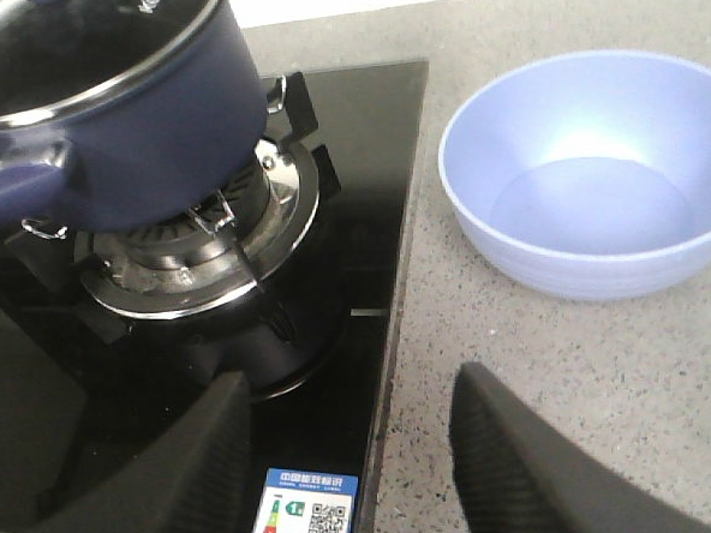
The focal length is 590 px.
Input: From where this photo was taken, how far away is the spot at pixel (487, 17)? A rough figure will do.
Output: 52 centimetres
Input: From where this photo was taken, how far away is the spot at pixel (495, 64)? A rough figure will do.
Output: 47 centimetres
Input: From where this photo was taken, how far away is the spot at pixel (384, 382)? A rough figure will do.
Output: 31 centimetres
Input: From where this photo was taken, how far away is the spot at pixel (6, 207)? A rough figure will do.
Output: 25 centimetres
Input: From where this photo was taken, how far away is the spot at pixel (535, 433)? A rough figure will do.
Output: 9 centimetres
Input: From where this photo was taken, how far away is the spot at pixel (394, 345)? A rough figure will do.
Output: 32 centimetres
